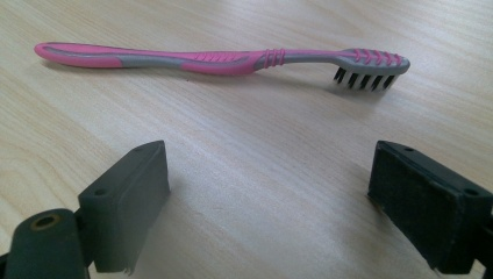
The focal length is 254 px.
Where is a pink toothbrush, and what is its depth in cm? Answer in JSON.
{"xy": [221, 59], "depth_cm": 12.4}
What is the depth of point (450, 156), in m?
0.11
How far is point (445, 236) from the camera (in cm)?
6.0
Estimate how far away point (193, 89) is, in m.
0.13
